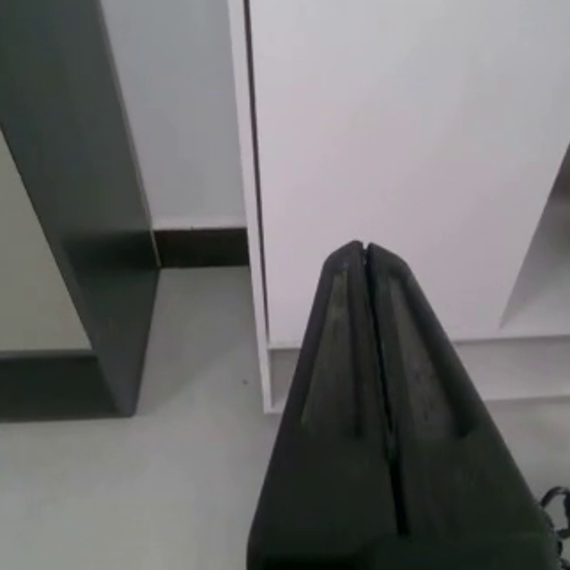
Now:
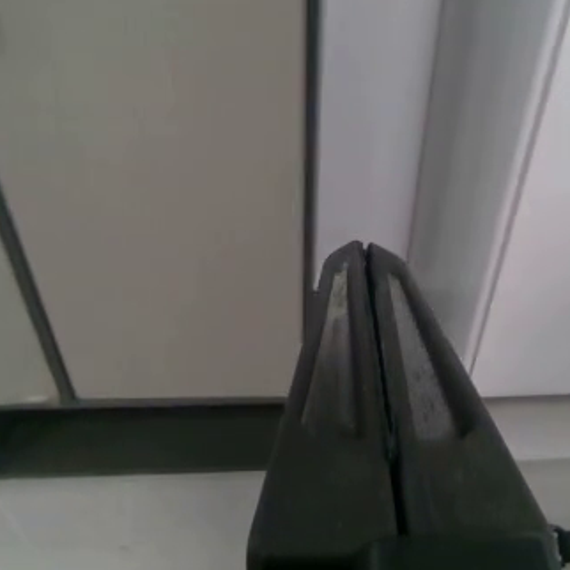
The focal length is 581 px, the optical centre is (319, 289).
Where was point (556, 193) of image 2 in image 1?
[302, 132]
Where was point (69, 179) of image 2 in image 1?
out of view
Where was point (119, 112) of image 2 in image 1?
out of view
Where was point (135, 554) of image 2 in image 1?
out of view
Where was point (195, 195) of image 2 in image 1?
out of view
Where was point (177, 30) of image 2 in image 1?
out of view
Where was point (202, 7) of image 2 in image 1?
out of view
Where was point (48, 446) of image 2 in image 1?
out of view
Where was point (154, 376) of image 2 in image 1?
out of view
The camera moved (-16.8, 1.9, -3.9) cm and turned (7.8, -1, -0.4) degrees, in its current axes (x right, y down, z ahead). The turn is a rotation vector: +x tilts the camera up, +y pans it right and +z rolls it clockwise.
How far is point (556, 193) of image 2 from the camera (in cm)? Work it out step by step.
Same point in image 1: (302, 132)
Lens distortion: small
Corrected for the turn = (302, 132) rotated by (-7.8, 1, 0.4) degrees = (313, 214)
Parallax in x = 313 - 556 = -243 px
Pixels from centre = 313 - 319 = -6 px
Depth = (focal length * move right - pixels from centre * move ahead) / parallax = (581 * (-16.8) - (-6) * (-3.9)) / (-243) = (-9760.8 - 23.4) / (-243) = -9784.2 / (-243) = 40.3 cm
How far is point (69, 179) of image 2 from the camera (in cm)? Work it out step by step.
Same point in image 1: out of view, so can't triangulate
Depth ≈ 37.8 cm
